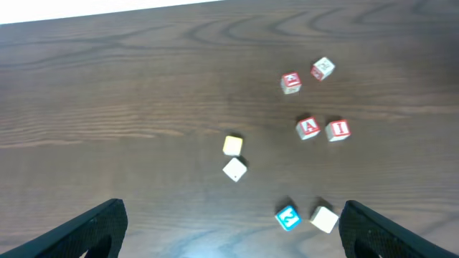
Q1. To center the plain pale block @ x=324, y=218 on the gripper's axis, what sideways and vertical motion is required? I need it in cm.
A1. The in-plane displacement from the gripper axis to the plain pale block @ x=324, y=218 amounts to 15.3 centimeters to the right and 22.8 centimeters down.

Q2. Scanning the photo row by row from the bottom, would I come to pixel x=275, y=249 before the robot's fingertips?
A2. Yes.

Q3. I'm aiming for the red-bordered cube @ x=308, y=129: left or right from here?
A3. I'd say right.

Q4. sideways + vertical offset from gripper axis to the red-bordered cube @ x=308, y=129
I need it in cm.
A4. You'd move 14.3 centimeters to the right and 11.7 centimeters down.

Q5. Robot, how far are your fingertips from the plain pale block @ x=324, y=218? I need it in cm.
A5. 34.4 centimeters away.

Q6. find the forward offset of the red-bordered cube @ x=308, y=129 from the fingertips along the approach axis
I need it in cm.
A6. Around 31.5 centimeters to go.

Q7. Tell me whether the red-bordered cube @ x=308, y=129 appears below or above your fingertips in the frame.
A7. In the frame, the red-bordered cube @ x=308, y=129 is above the fingertips.

